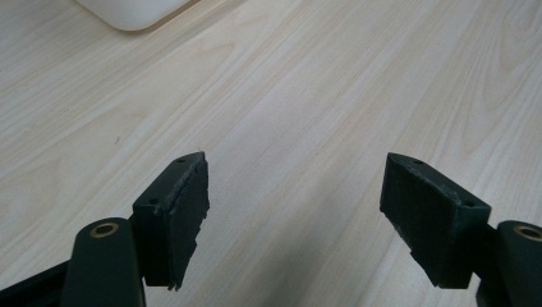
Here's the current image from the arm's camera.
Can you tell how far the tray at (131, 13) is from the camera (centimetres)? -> 19.1
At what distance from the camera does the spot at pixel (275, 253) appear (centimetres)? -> 13.4
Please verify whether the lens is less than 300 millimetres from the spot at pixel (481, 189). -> yes
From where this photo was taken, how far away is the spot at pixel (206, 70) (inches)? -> 7.5
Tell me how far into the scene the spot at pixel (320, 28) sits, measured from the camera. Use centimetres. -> 21.0
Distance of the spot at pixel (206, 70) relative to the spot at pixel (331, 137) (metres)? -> 0.096
